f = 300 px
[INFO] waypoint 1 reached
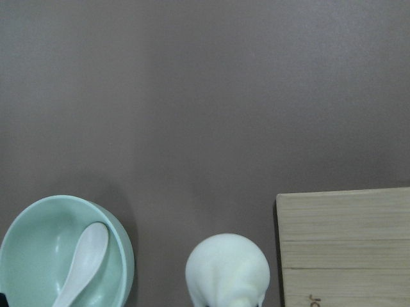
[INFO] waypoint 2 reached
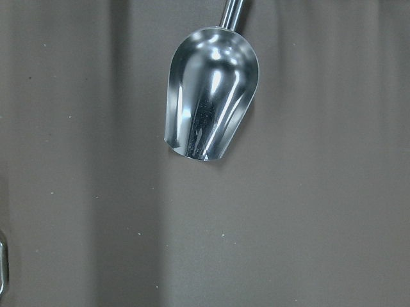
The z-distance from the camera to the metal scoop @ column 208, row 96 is 33.4 centimetres.
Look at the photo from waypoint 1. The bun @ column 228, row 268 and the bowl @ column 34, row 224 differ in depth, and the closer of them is the bun.
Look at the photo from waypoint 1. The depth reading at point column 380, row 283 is 24.1 centimetres.
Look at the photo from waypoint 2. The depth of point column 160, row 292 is 36.7 centimetres.
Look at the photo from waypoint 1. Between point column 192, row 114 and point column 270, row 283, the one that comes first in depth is point column 270, row 283.
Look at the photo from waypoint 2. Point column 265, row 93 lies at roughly 36.0 centimetres from the camera.
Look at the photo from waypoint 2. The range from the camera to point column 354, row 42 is 35.8 centimetres.
